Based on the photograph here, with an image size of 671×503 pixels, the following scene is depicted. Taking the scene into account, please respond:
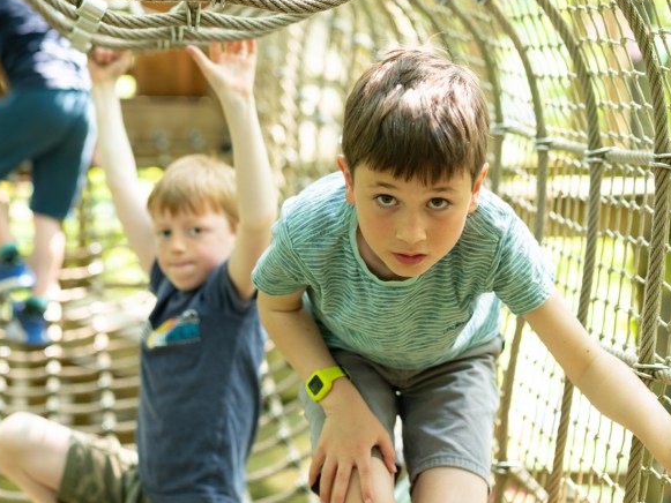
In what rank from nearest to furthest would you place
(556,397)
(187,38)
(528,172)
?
(187,38) → (528,172) → (556,397)

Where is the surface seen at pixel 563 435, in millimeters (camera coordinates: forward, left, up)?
(1697, -334, -270)

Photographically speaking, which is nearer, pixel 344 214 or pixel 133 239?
pixel 344 214

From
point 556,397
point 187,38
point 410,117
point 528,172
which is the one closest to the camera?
point 410,117

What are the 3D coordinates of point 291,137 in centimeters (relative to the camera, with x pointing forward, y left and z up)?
(369, 14, 36)

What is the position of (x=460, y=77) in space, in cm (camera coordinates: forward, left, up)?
(134, -14, 20)

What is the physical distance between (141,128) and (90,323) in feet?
4.04

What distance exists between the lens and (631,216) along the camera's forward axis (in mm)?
1687

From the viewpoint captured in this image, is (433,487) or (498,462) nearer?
(433,487)

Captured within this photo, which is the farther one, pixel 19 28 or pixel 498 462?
pixel 19 28

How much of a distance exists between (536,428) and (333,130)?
1.68m

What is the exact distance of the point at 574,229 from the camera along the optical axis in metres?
1.92

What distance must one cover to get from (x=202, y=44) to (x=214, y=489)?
0.72 metres

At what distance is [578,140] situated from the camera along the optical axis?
1.97 meters

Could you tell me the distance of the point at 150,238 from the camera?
6.89 ft

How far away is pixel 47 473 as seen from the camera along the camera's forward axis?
6.57 ft

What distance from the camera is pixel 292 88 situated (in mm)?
3694

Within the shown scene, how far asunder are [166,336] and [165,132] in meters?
2.76

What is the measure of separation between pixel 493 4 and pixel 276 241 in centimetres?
68

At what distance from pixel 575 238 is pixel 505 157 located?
0.31 metres

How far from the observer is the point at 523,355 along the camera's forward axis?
208cm

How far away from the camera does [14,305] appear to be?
132 inches

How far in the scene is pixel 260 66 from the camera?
13.7 feet
